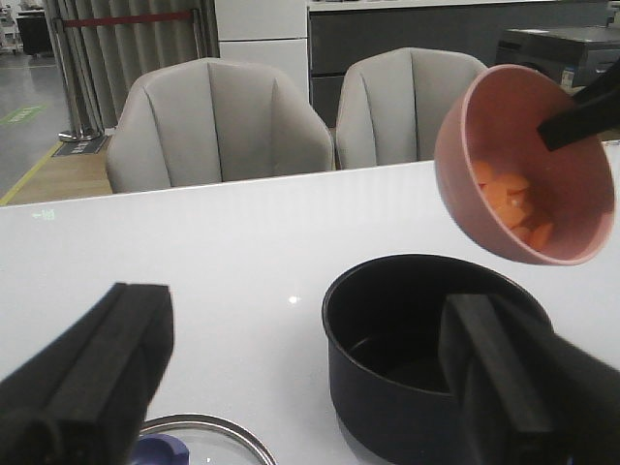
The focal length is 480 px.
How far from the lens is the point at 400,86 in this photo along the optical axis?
1.15 m

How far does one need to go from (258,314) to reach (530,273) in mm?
324

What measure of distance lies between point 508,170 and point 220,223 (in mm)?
446

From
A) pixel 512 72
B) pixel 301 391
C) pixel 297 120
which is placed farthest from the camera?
pixel 297 120

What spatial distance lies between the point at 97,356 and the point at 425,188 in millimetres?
761

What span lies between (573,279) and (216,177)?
76.3cm

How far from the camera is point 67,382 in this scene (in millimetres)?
72

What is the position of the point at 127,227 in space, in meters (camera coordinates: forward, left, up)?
(0.701, 0.267, -0.020)

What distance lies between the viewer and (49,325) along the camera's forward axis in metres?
0.51

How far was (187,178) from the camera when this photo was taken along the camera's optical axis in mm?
1055

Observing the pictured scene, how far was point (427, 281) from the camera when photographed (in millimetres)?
446

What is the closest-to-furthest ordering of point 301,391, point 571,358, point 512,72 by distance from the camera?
point 571,358 → point 512,72 → point 301,391

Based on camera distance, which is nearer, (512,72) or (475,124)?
(512,72)

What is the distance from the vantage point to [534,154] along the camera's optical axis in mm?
361

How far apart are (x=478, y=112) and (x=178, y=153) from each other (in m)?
0.80

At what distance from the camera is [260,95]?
1.06 meters

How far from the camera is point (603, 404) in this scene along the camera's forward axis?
70 mm

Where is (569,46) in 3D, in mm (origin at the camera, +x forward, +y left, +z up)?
(1774, -951, 611)

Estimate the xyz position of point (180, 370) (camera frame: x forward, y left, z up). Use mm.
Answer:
(440, 119, -144)

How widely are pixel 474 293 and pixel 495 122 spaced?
15.1 centimetres

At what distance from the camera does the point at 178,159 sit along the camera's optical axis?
104.0 cm

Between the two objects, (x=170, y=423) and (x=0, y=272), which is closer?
(x=170, y=423)

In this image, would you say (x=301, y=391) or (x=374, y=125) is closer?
(x=301, y=391)
